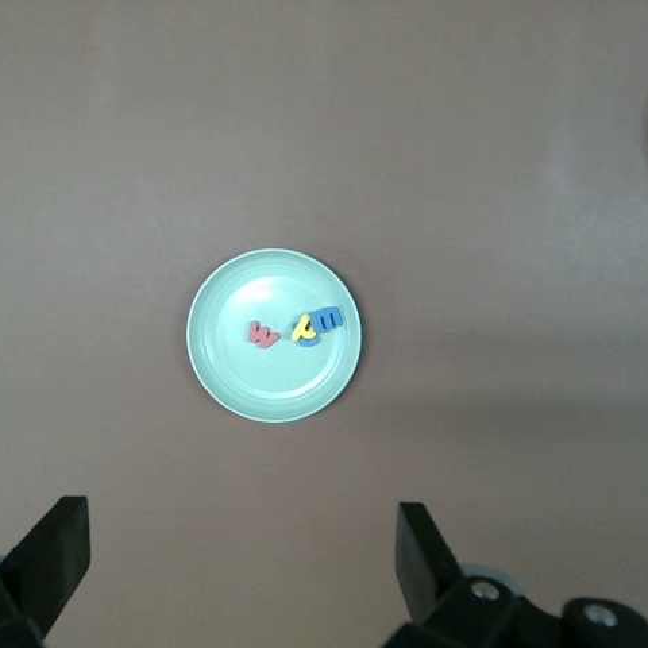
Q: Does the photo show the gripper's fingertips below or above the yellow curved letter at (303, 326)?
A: below
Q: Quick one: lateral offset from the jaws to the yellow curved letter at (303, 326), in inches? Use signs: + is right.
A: +1.5
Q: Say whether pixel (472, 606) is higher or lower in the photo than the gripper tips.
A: lower
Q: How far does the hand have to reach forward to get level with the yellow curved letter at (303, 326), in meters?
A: 0.440
